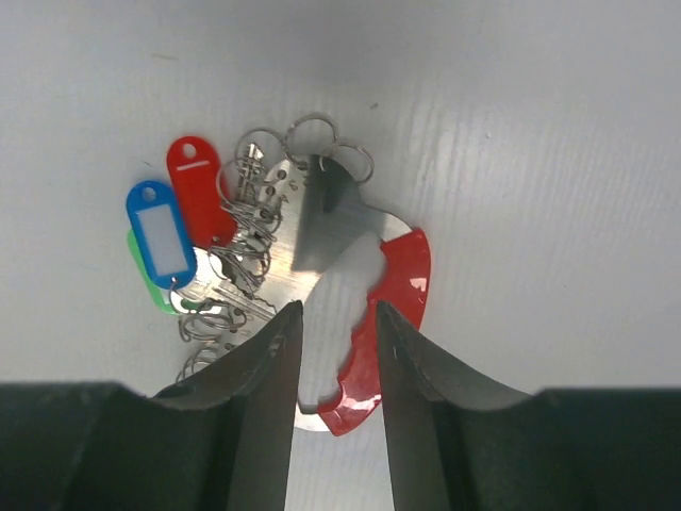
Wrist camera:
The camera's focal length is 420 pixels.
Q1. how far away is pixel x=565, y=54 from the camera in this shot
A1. Approximately 15.7 cm

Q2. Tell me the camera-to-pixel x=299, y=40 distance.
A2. Approximately 15.9 cm

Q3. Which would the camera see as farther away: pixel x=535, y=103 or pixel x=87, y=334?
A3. Pixel x=87, y=334

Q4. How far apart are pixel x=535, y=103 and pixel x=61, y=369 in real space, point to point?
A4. Approximately 25.8 cm

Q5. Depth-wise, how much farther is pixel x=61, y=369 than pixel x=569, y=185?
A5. Approximately 4.0 cm

